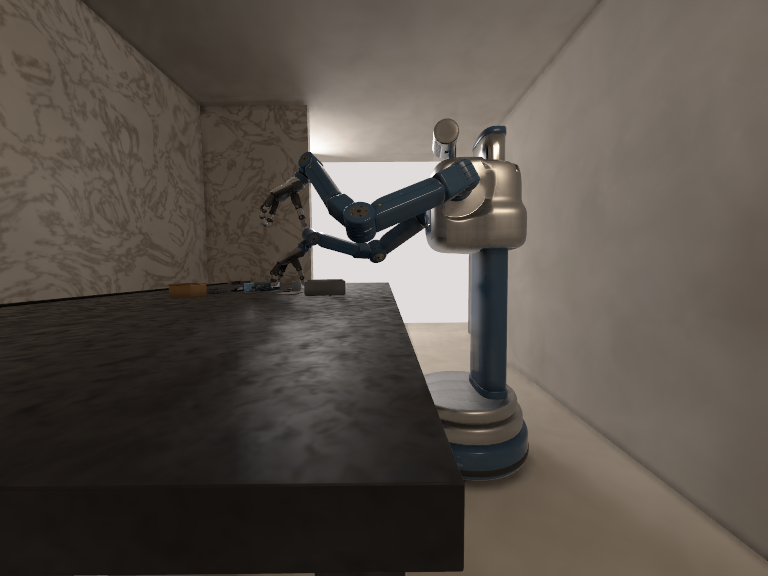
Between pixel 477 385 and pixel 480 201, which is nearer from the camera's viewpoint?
pixel 480 201

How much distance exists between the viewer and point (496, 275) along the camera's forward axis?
4.383 ft

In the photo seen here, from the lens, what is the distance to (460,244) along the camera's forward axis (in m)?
1.315

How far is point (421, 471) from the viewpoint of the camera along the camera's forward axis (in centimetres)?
19.5

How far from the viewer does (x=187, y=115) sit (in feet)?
7.879

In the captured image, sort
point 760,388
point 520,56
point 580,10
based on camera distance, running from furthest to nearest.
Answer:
point 520,56 > point 580,10 > point 760,388

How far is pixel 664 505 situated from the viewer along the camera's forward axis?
1.128 meters

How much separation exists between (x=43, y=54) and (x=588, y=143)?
279.1 cm

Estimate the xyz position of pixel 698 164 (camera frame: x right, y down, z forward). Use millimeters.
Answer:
(1174, -461, 1102)

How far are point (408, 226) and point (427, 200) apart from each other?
2.069 ft

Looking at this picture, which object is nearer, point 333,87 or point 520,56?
point 520,56

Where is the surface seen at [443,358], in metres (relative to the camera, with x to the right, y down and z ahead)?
(0.597, 0.707, 2.964)

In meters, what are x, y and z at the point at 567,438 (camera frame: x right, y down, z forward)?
(0.976, 0.801, 1.571)

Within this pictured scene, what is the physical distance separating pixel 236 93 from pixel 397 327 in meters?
2.691

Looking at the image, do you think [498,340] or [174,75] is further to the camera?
[174,75]

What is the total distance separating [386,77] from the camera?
2.204 meters

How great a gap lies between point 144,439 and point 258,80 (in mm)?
2717

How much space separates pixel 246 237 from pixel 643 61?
2796mm

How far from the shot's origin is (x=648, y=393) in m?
1.318

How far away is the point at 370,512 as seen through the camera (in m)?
0.185

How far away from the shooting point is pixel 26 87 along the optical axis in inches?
51.73

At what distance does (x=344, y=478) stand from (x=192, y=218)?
9.320 ft

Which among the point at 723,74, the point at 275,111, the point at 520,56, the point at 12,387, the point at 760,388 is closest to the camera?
the point at 12,387
